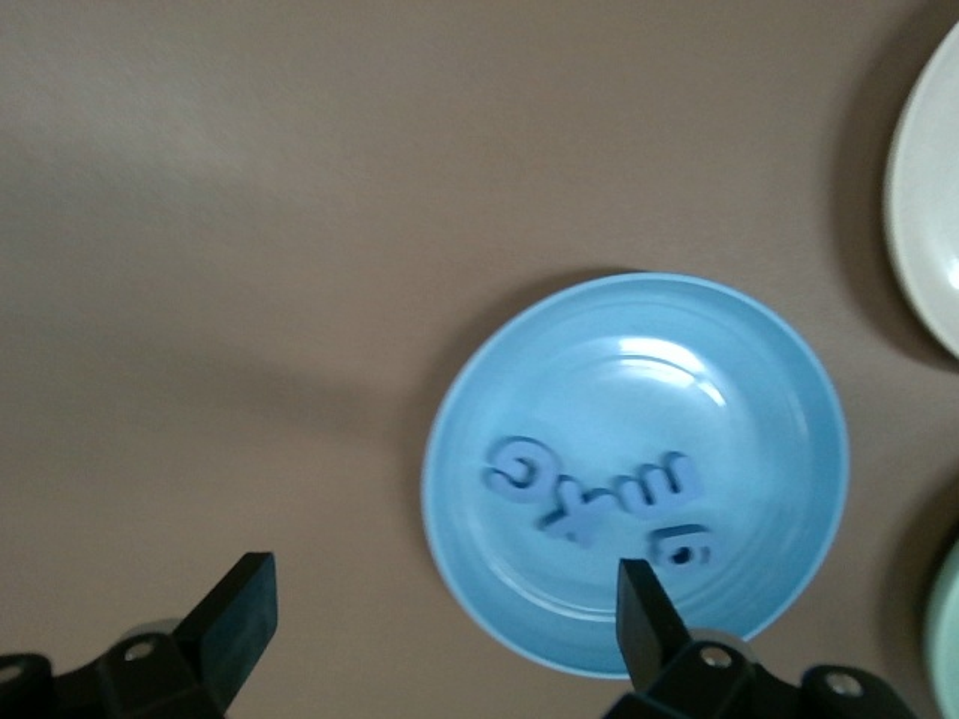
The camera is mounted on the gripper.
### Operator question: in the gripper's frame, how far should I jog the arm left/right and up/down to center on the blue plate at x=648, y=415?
Right 3.5 in / up 1.1 in

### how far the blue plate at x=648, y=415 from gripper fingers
About 6.1 in

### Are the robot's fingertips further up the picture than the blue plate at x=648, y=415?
No

